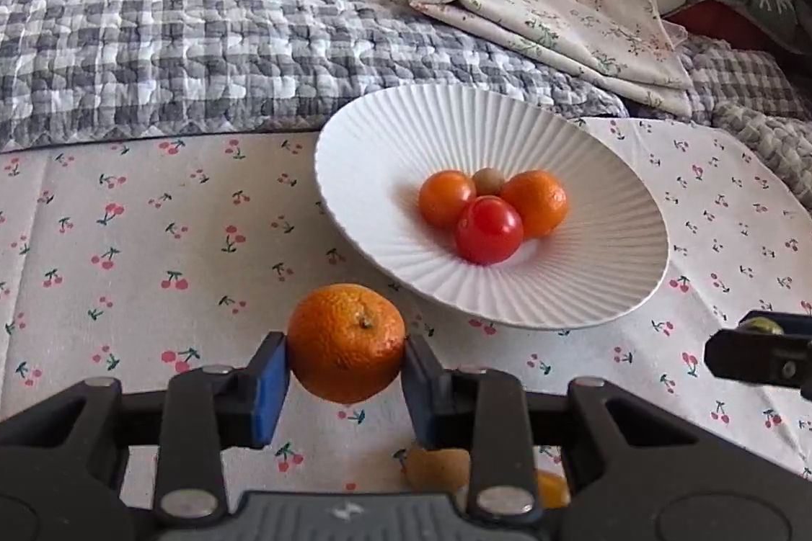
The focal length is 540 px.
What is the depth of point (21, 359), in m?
0.218
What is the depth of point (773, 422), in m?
0.228
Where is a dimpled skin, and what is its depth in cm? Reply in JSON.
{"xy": [346, 343], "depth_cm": 14.0}
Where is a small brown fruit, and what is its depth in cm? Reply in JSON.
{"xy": [435, 468], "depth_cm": 19.1}
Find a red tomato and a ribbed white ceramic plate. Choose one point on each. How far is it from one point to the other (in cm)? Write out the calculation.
Red tomato: pixel (488, 230), depth ≈ 28.3 cm
Ribbed white ceramic plate: pixel (591, 283), depth ≈ 26.9 cm
Gap across the image ≈ 6.3 cm
Depth gap = 28.3 − 26.9 = 1.4 cm
Total distance = √(gap across the image² + depth gap²) = √(6.3² + 1.4²) = 6.5 cm
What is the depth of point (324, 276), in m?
0.283
